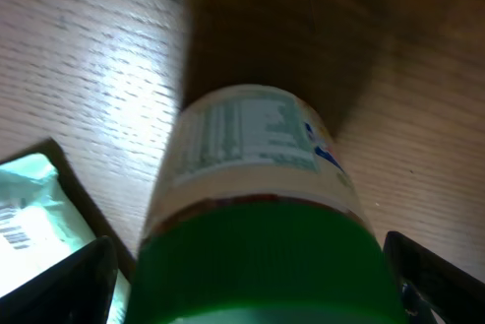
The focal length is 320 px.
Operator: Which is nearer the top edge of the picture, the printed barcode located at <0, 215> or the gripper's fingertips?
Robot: the printed barcode located at <0, 215>
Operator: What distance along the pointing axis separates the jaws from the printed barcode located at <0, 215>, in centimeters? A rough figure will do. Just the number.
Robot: 4
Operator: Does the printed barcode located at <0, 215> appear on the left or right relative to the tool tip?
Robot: left
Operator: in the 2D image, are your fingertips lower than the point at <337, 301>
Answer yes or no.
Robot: no
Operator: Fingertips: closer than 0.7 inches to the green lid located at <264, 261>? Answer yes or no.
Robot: no
